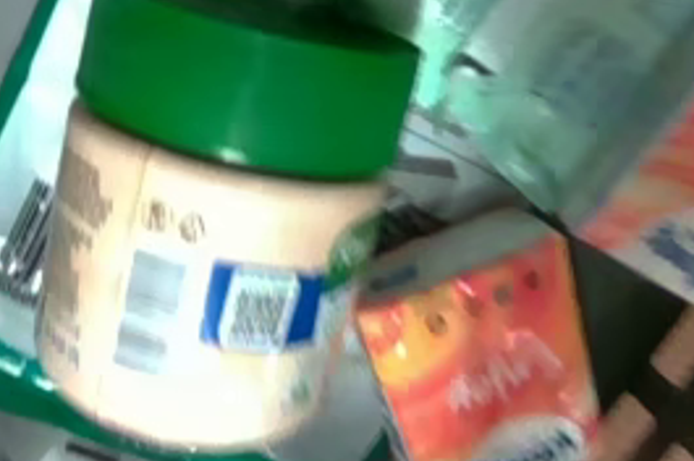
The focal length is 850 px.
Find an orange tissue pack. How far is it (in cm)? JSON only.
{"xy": [467, 320], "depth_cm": 20.2}
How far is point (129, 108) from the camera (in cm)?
14.9
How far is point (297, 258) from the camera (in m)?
0.16
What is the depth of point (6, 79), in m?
0.21
